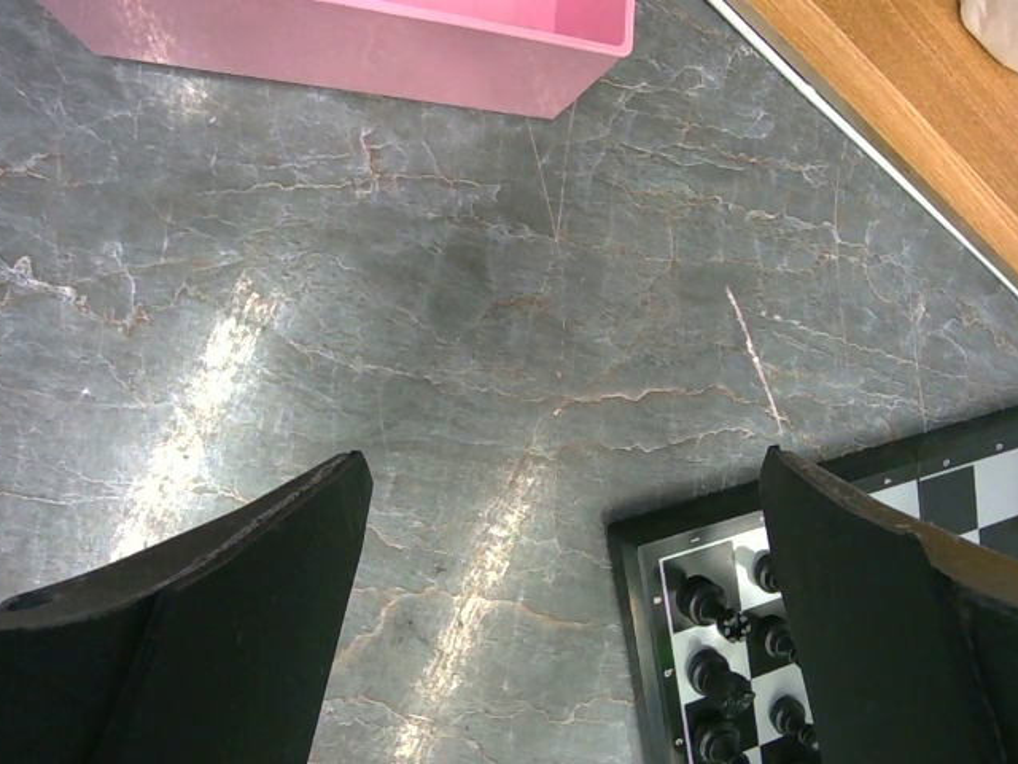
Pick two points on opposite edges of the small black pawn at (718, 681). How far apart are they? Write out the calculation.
Real size ≈ 2.9 cm
Edge pixels: (693, 658), (748, 709)
Size in the image = √((748 - 693)² + (709 - 658)²) = 75 px
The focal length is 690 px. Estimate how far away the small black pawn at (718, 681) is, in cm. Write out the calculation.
Distance = focal length × real size / size in the image = 690 × 2.9 / 75 = 26.7 cm
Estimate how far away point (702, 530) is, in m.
0.273
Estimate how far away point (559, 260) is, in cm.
26.1
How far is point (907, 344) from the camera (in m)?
0.316
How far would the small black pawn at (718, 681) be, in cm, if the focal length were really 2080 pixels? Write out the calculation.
Distance = focal length × real size / size in the image = 2080 × 2.9 / 75 = 80.4 cm
